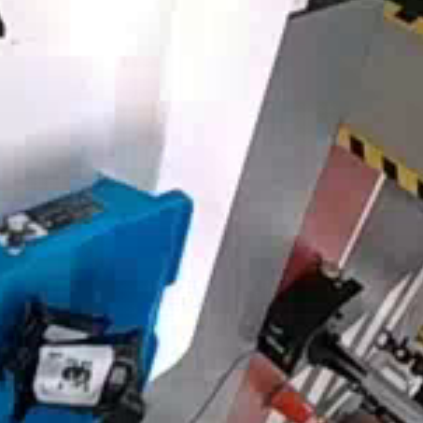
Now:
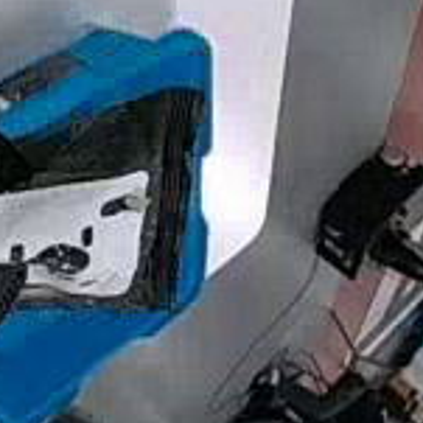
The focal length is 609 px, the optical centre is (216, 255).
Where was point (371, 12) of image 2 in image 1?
[277, 175]
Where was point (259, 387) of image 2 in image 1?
out of view
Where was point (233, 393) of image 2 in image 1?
out of view
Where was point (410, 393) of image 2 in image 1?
out of view
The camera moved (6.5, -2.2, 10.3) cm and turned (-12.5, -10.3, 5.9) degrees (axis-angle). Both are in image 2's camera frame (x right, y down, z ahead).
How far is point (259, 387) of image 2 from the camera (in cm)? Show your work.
Match in image 1: out of view, so can't triangulate
Estimated depth ≈ 488.0 cm
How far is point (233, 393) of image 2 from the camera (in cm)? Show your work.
Match in image 1: out of view, so can't triangulate
Estimated depth ≈ 447.7 cm
